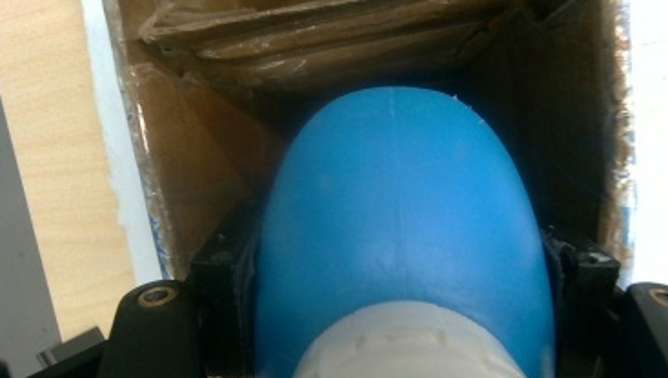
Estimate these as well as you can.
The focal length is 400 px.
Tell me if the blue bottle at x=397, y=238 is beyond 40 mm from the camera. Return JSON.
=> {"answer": true}
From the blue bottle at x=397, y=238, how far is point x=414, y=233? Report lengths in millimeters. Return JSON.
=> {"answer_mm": 3}
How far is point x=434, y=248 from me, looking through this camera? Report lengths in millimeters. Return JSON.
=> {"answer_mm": 66}
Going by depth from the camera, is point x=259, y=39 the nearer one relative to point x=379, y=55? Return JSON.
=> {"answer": true}
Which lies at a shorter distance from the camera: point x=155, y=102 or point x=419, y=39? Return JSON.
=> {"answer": "point x=155, y=102"}
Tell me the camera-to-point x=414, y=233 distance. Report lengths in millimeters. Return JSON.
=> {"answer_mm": 67}
